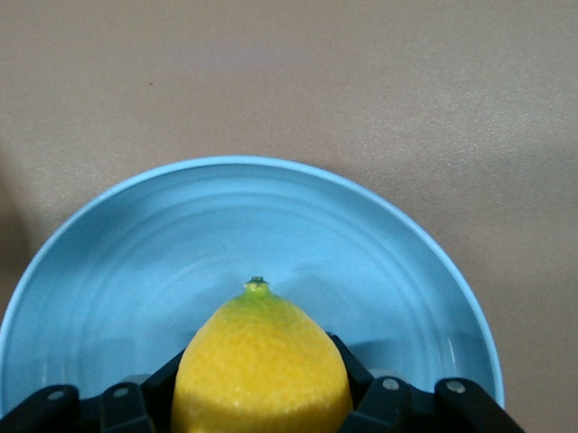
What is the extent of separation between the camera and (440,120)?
148 millimetres

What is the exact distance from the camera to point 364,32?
0.481 ft

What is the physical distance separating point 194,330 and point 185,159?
0.077 meters

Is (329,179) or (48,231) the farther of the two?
(48,231)

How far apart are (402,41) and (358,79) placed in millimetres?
24

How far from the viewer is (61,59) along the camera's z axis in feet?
0.513

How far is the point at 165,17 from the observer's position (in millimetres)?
152

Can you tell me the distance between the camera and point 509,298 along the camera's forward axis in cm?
15.2

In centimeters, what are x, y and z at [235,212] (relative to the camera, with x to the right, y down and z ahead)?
(-2.3, -0.2, 14.6)

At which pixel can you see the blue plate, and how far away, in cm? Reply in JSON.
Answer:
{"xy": [181, 244], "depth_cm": 15.1}

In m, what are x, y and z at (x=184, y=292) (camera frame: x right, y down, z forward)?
(-0.047, 0.033, 0.155)

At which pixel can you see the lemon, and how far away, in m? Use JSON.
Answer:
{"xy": [263, 364], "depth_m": 0.100}

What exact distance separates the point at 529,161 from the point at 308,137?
9.4 centimetres

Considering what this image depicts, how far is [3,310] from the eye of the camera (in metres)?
0.169

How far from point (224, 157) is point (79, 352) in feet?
0.356

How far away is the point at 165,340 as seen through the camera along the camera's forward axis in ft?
0.513

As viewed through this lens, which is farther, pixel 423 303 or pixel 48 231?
pixel 48 231

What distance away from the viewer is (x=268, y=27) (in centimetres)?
14.9
